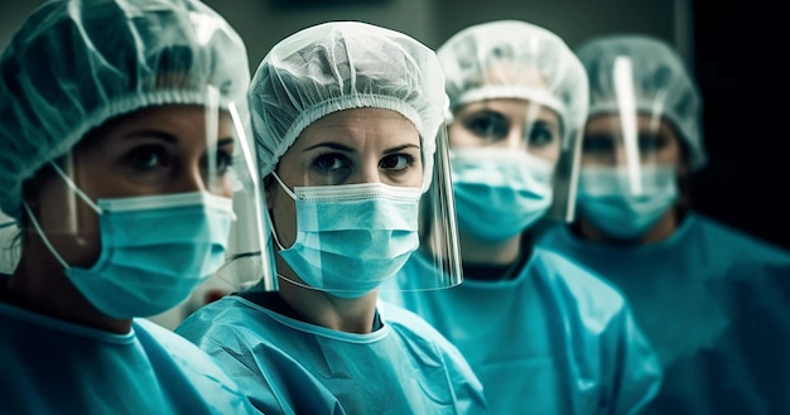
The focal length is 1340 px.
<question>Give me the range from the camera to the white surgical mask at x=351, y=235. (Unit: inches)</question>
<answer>Depth: 48 in.</answer>
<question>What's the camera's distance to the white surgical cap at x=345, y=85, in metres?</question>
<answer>I'd say 1.20 m.</answer>
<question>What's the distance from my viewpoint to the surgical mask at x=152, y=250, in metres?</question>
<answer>1.10 m or so.</answer>
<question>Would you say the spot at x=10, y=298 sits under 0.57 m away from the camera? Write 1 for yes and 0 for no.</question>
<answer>0</answer>
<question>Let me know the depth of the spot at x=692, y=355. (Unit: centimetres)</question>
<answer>169 cm, roughly.</answer>
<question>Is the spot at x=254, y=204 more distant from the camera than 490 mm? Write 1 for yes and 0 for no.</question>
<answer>1</answer>
